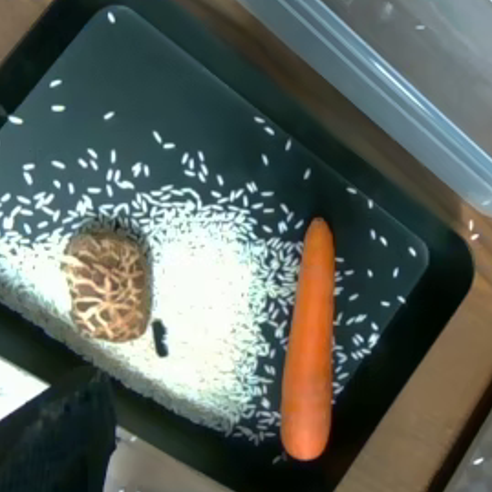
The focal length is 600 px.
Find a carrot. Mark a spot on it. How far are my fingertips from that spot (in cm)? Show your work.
Where the fingertips would meet: at (320, 396), depth ~ 9.5 cm
Carrot: at (308, 375), depth ~ 34.1 cm
Forward = object depth - fingertip depth = 34.1 - 9.5 = 24.6 cm
Right of the fingertips ~ -0.9 cm
Down from the fingertips ~ 7.5 cm
Straight-line distance = sqrt(forward**2 + right**2 + down**2) = sqrt(24.6**2 + (-0.9)**2 + 7.5**2) = 25.7 cm
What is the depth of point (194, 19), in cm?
32.5
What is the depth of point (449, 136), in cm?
28.3
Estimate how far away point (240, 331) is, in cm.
35.2
